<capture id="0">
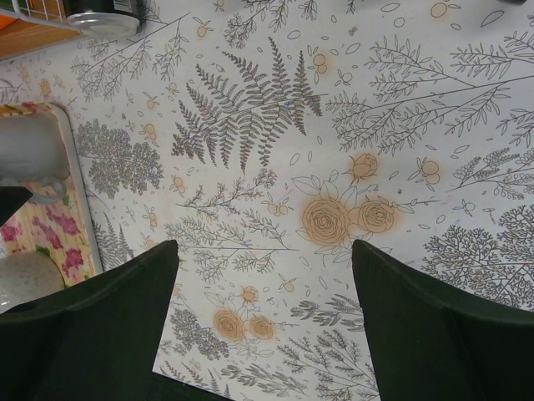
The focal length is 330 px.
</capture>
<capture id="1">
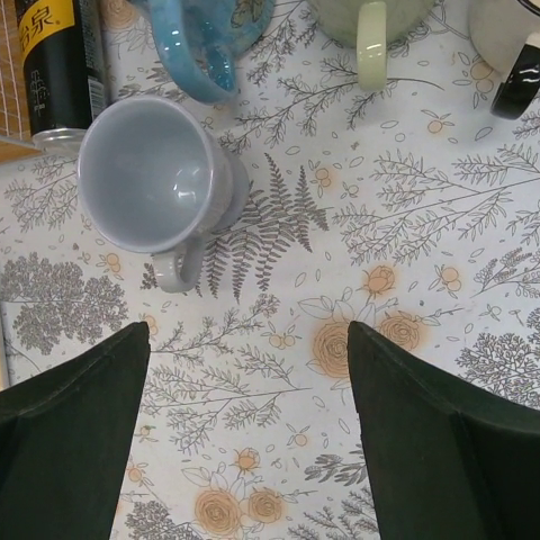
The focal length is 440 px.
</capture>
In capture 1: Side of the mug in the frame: left.
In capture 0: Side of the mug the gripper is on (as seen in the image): right
